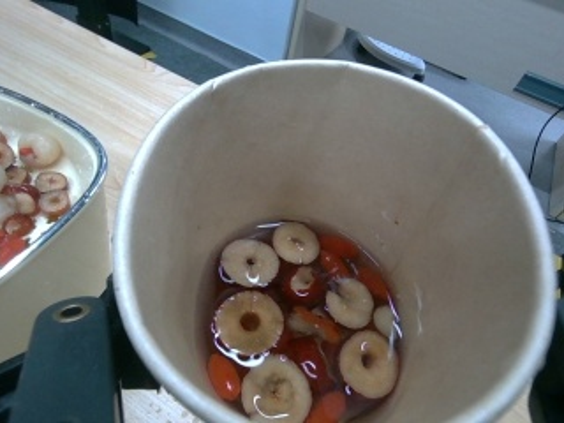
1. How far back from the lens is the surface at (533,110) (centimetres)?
177
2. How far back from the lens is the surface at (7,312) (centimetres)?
16
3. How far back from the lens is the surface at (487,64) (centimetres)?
121
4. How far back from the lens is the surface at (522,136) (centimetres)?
161
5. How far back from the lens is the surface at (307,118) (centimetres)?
10
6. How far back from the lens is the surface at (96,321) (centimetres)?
6
